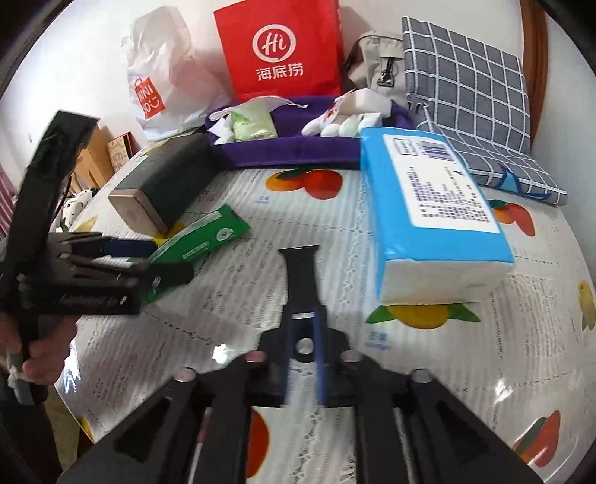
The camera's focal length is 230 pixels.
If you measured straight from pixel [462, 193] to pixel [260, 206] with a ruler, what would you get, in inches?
7.1
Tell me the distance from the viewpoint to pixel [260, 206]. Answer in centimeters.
22.3
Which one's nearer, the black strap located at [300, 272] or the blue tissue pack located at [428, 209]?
blue tissue pack
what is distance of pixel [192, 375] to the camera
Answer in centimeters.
6.5
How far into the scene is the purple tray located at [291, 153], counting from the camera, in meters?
0.240
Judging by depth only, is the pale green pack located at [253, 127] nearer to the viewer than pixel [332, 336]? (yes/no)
No
